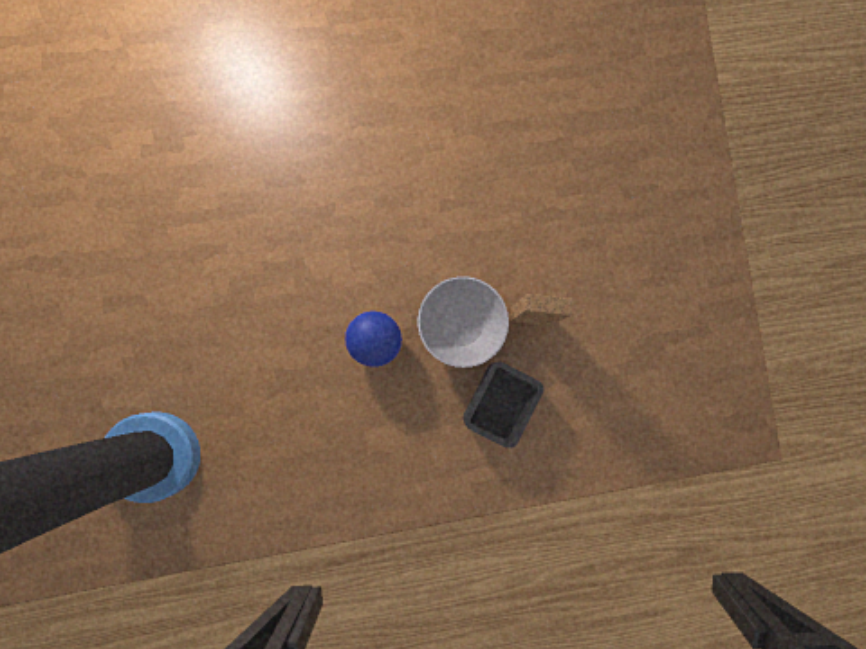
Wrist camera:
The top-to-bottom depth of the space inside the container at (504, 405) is 2.7cm.
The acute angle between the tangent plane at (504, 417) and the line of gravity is 89 degrees.
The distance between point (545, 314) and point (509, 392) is 11.2cm.
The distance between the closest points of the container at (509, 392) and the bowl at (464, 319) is 0.7cm.
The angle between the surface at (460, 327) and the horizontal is 0 degrees.
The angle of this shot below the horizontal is 84 degrees.
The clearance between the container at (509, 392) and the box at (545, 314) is 4.7cm.
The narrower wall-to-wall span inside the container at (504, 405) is 4.8cm.
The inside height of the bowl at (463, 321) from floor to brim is 3.1cm.
